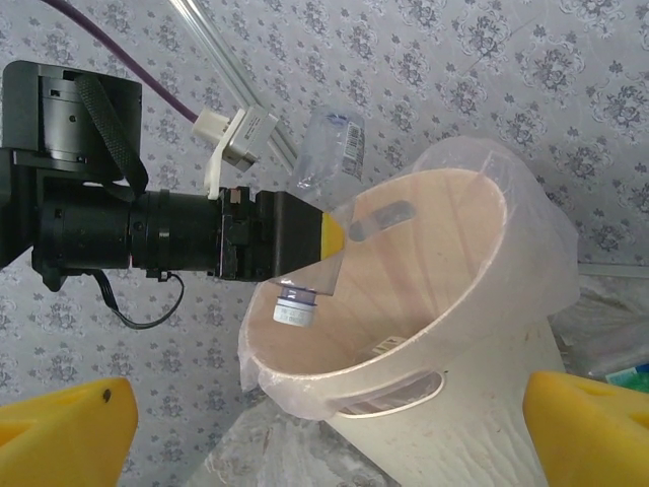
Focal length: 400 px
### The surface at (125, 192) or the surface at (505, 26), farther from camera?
the surface at (505, 26)

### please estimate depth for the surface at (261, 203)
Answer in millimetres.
Somewhere near 270 millimeters.

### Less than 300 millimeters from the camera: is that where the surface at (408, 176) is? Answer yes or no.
No

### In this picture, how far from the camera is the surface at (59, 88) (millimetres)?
Depth: 221 millimeters.

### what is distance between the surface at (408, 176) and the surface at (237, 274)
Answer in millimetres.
The distance is about 246 millimeters.

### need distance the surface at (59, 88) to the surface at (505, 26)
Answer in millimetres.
That's roughly 453 millimeters.

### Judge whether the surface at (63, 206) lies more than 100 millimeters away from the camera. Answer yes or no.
Yes

